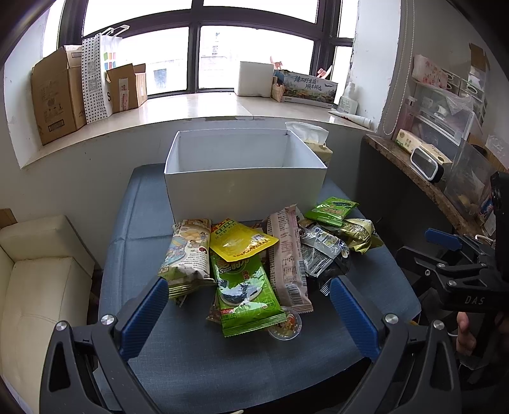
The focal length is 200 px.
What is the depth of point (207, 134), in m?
0.440
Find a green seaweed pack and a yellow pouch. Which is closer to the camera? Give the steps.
Green seaweed pack: at (250, 306), depth ≈ 22.7 cm
Yellow pouch: at (235, 242), depth ≈ 30.1 cm
Compare the depths: 22.7 < 30.1
Closer: green seaweed pack
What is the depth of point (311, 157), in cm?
38.8
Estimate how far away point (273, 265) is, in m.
0.279
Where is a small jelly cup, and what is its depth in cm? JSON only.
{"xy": [285, 331], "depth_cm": 21.7}
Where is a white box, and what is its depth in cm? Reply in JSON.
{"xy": [239, 174], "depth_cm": 30.7}
